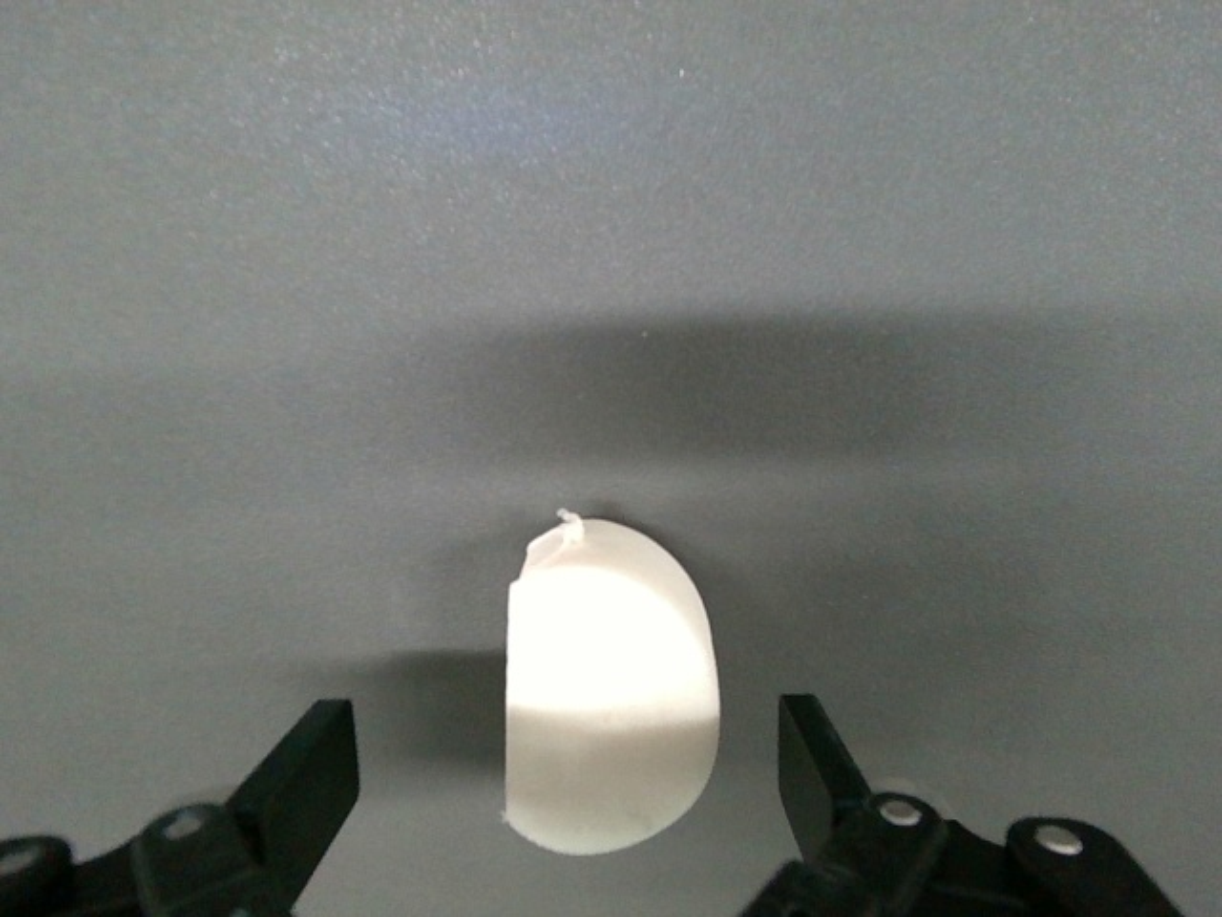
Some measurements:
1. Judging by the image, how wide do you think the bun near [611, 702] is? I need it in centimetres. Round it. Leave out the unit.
4
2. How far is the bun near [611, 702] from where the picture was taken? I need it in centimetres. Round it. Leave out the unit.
13
